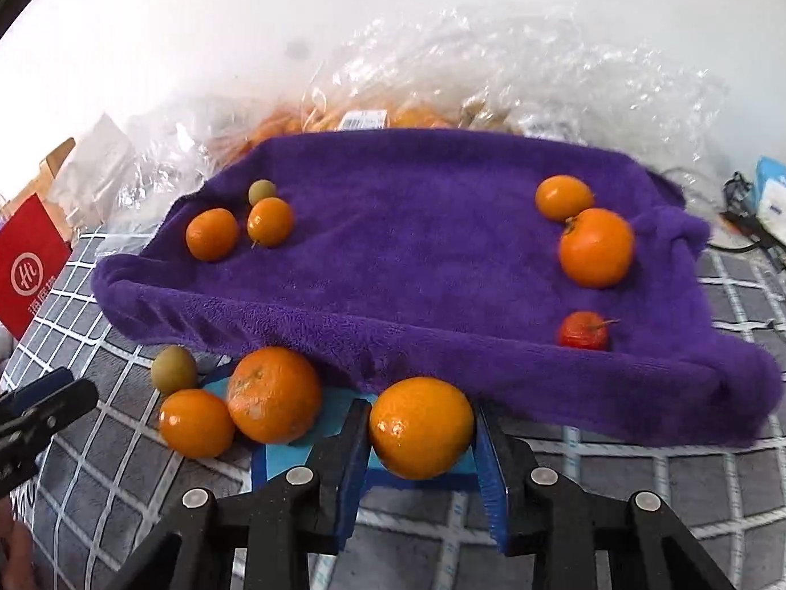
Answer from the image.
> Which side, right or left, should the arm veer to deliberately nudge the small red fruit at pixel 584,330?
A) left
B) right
B) right
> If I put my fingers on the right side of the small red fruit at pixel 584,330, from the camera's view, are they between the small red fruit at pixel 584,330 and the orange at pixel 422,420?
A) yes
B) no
B) no
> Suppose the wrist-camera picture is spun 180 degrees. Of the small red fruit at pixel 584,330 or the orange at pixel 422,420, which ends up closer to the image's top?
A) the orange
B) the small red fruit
A) the orange
